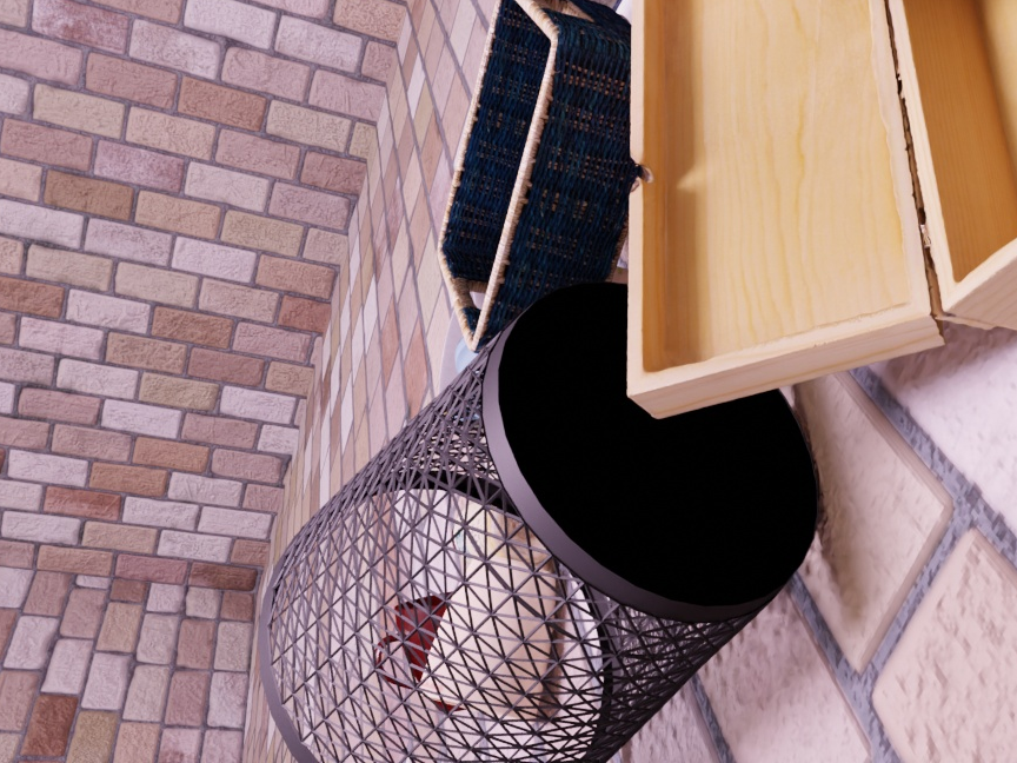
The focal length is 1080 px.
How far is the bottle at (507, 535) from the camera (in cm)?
86.7
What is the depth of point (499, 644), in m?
0.748
